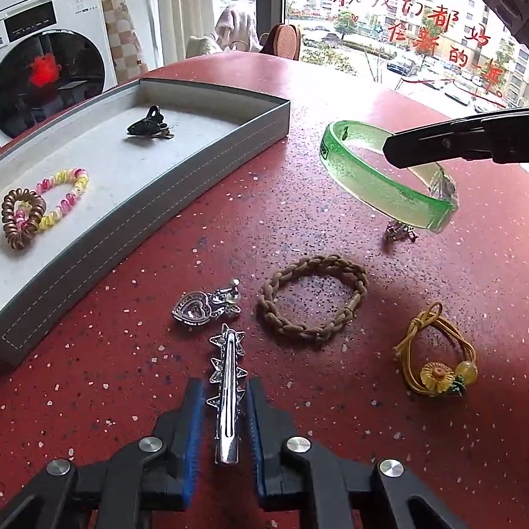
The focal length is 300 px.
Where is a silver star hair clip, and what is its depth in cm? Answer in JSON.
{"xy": [226, 390], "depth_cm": 12.1}
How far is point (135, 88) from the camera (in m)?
0.287
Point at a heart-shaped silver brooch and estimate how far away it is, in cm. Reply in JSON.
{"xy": [203, 307], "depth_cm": 14.6}
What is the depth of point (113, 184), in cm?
20.7
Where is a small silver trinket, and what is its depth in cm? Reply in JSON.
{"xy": [399, 231], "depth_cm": 17.1}
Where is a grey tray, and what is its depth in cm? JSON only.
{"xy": [125, 219], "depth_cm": 15.2}
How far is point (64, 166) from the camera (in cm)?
23.3
